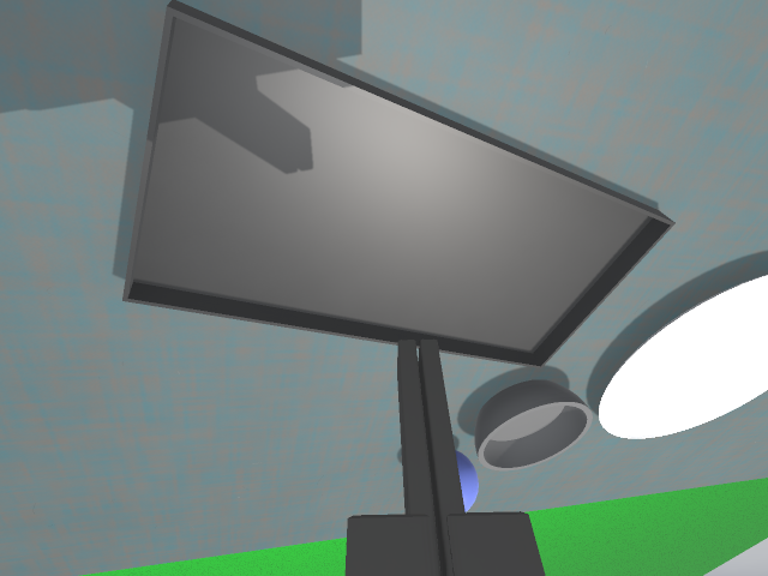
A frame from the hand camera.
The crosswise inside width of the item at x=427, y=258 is 9.7 cm.
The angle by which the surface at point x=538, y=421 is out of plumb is 90°.
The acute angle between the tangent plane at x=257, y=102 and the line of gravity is 90°.
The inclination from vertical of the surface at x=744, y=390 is 66°.
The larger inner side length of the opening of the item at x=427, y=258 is 20.6 cm.
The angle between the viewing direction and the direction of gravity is 42°.
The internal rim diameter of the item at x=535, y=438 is 6.9 cm.
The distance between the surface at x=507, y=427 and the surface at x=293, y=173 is 22.8 cm.
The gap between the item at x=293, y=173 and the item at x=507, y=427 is 2.0 cm.
